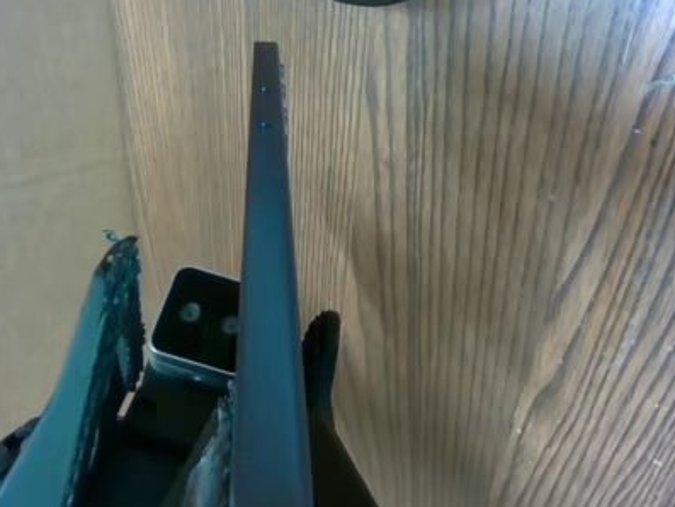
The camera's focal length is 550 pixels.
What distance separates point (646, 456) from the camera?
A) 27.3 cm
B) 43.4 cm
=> A)
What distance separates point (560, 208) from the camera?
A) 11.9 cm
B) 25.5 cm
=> B)
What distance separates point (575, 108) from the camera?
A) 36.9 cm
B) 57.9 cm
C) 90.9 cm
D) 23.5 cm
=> D)
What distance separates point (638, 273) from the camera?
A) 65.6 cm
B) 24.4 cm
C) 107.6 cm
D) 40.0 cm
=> B)
